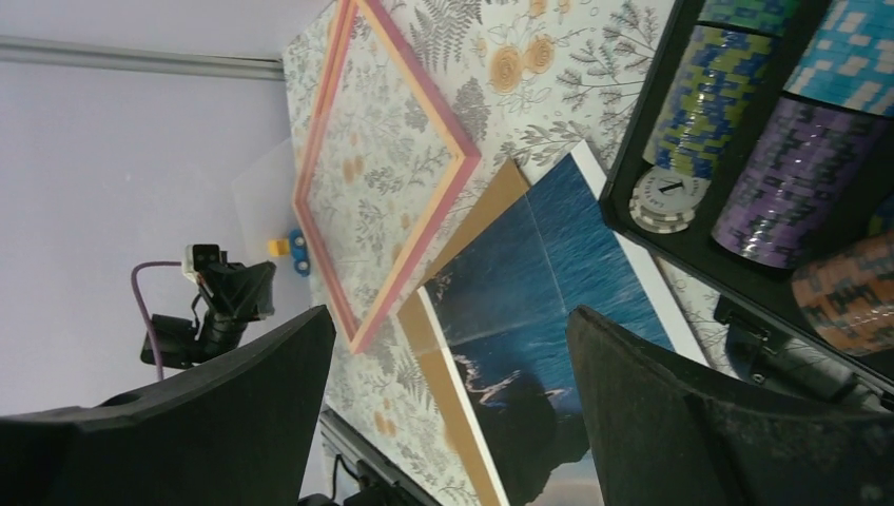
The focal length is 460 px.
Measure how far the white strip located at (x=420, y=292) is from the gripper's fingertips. 41.9 cm
